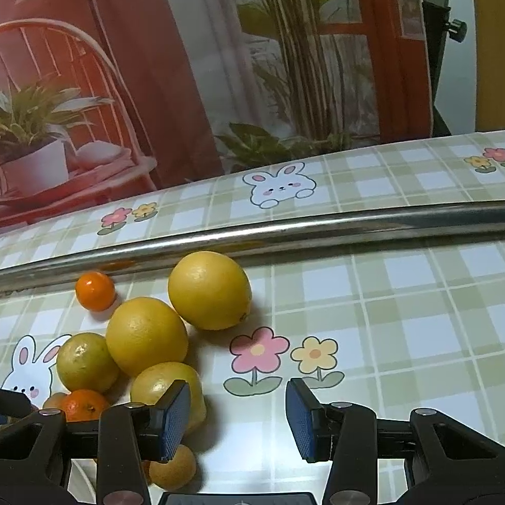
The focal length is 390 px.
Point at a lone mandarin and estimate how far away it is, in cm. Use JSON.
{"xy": [95, 290], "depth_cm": 35.1}
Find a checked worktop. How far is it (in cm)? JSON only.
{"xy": [435, 328], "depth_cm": 24.8}
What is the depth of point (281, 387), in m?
0.261
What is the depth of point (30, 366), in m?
0.340
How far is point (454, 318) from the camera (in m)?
0.248
